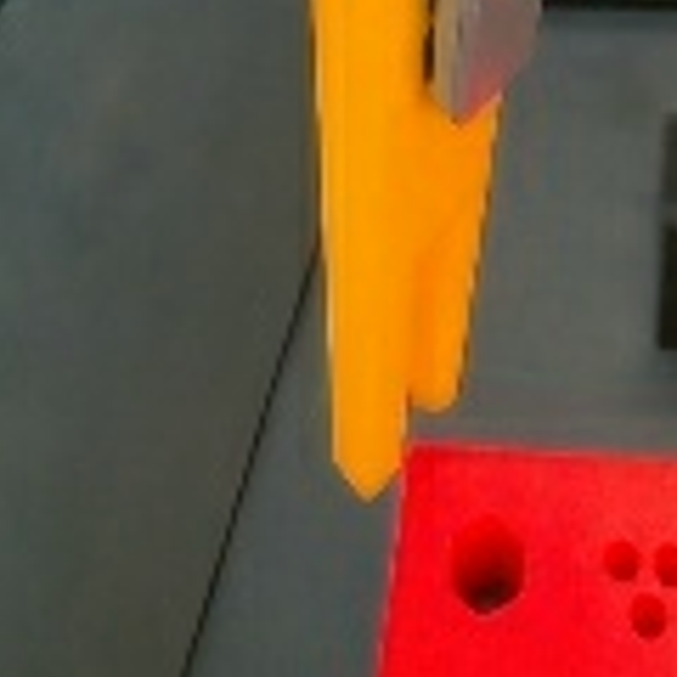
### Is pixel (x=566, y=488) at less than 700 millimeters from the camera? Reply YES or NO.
YES

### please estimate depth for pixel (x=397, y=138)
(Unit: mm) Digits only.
149

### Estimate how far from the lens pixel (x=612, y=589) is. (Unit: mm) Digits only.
371

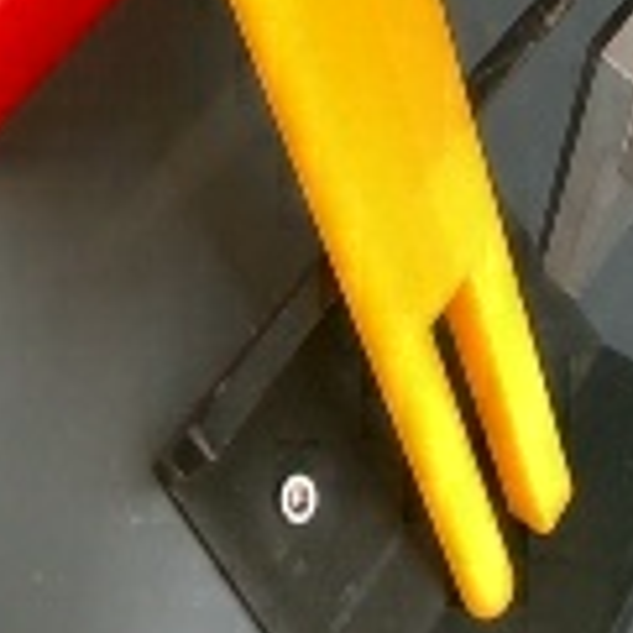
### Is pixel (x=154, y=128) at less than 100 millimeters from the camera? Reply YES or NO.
NO

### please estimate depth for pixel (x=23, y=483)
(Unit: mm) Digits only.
211

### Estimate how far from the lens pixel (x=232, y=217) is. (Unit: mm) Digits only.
236

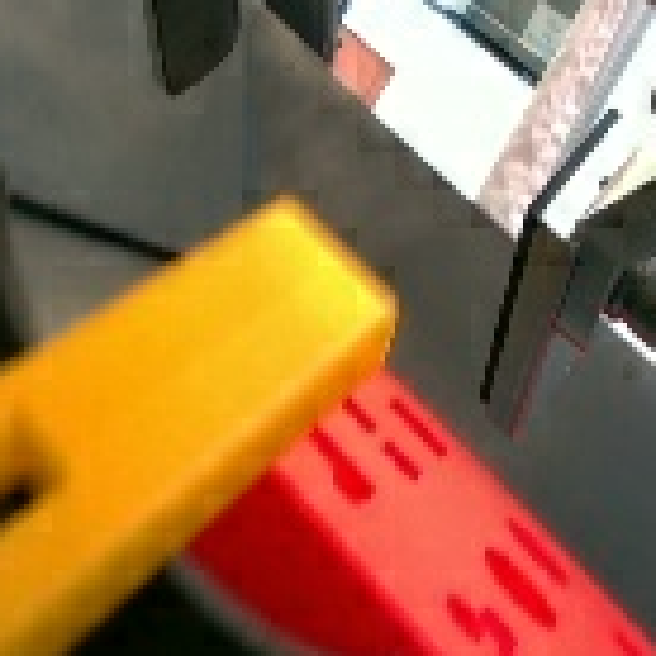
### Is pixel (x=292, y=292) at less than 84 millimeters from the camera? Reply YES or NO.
NO

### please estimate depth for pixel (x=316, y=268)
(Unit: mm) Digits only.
166

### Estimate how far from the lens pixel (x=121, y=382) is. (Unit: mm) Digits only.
136

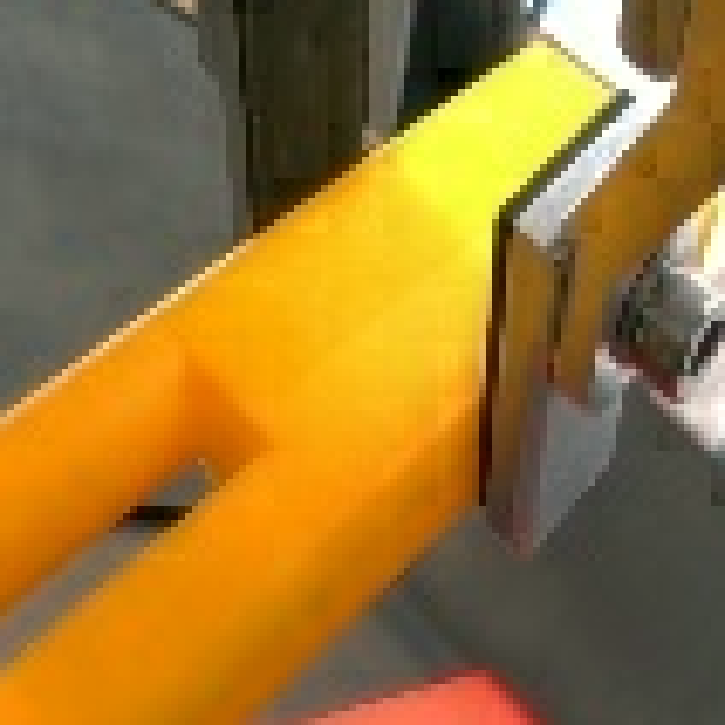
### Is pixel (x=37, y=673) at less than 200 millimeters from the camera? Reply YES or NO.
YES

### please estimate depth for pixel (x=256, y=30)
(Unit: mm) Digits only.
134

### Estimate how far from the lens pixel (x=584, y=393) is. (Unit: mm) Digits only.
119

